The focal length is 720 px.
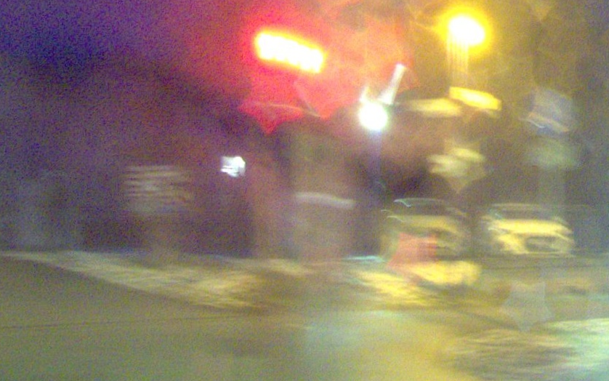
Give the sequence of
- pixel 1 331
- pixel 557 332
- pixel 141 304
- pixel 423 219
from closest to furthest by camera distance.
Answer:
pixel 557 332
pixel 1 331
pixel 141 304
pixel 423 219

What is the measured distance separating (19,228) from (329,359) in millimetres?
25236

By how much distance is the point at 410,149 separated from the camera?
41.2 m

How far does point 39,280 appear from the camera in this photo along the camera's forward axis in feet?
43.3

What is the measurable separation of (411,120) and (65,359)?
34740 millimetres

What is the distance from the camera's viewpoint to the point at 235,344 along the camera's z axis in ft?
27.7

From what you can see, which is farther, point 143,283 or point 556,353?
point 143,283

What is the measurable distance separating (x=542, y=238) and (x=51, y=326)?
402 inches

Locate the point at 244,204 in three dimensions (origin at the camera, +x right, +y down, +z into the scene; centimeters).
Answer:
(-398, 99, 5238)

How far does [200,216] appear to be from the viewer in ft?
51.0

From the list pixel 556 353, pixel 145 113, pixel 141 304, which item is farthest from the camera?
pixel 145 113

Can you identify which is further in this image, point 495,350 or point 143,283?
point 143,283

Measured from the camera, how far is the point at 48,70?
108 ft

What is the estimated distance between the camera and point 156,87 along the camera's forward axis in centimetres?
1708

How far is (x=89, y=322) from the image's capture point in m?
9.79

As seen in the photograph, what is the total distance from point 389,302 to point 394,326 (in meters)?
2.38

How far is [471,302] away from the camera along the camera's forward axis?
12.4 meters

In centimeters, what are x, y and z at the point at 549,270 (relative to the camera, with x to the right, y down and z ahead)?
(494, 154, 1395)

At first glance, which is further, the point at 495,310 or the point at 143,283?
the point at 143,283

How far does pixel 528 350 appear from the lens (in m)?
7.67

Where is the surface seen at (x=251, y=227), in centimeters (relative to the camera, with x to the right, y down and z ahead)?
(-317, 229, 4678)

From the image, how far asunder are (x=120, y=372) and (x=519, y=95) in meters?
28.5

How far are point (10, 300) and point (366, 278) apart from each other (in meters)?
6.32
